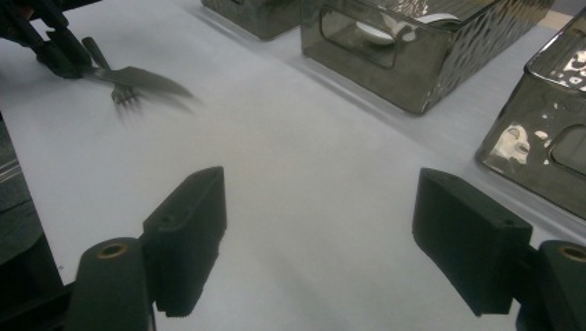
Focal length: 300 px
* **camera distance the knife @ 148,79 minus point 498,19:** 0.070 meters.
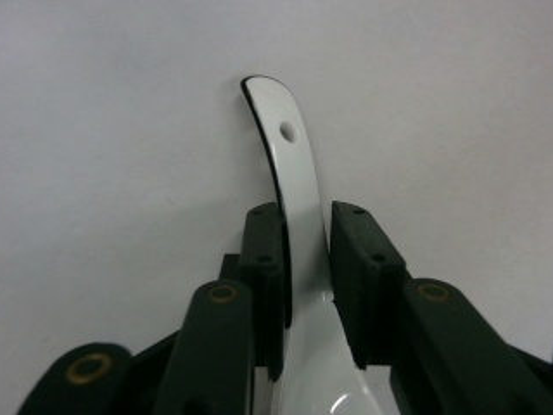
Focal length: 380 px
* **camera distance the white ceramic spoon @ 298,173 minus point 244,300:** 0.029 meters.
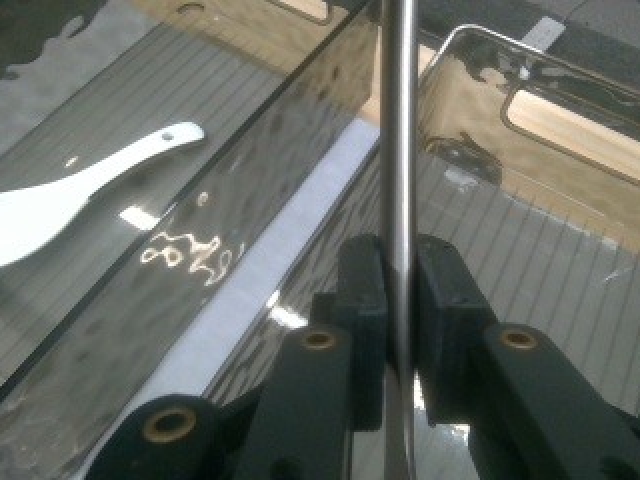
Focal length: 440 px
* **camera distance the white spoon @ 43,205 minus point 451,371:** 0.147 meters.
